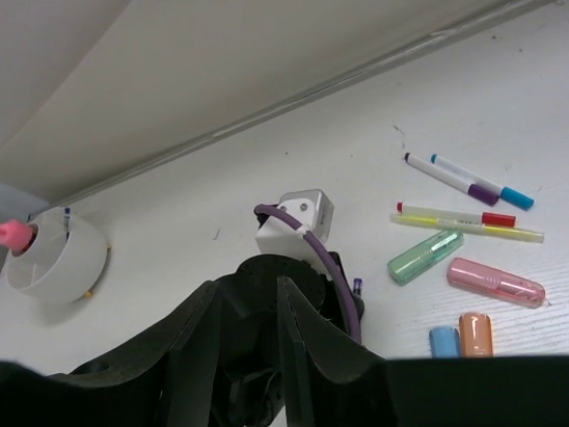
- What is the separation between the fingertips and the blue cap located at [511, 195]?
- roughly 387 mm
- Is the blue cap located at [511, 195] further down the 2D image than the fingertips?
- no
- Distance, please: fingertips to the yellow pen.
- roughly 368 mm
